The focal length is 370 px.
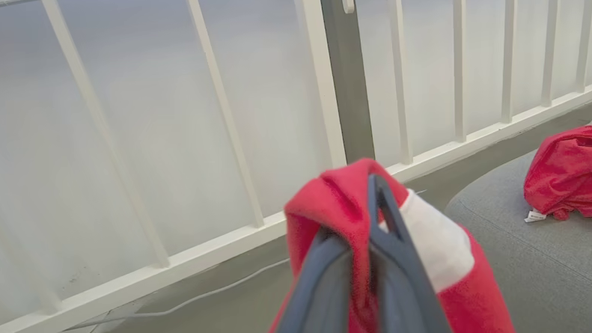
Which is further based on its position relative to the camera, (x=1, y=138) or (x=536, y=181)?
(x=1, y=138)

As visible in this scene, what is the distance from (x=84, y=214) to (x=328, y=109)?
23.86 inches

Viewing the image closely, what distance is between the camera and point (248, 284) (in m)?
0.93

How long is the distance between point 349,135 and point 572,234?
649 mm

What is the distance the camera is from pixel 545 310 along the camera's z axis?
0.46 meters

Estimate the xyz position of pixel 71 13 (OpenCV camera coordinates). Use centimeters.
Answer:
(-43.2, -29.7, 75.5)

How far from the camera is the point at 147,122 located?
34.81 inches

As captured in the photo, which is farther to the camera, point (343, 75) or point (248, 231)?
point (343, 75)

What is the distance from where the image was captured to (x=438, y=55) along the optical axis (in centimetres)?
102.7

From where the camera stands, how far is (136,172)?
0.90 m

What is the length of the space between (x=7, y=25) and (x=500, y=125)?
1.17 metres

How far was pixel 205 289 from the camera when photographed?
0.95 metres

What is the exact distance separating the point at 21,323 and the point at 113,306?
0.496 ft

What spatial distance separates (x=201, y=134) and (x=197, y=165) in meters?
0.08

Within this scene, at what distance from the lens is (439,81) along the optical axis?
3.473 ft

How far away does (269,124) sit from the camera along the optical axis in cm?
98.8

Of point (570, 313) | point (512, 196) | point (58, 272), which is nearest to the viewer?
point (570, 313)

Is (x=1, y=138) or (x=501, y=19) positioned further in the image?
(x=501, y=19)

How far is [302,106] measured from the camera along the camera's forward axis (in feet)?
3.31

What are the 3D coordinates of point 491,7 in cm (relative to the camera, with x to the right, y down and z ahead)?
(55.6, -45.7, 96.6)

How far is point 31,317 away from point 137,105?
1.498ft

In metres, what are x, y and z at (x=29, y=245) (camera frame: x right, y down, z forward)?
(-0.570, 0.169, 0.850)

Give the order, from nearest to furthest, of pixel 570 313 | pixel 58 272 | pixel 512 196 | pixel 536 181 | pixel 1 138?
pixel 570 313 < pixel 536 181 < pixel 512 196 < pixel 1 138 < pixel 58 272
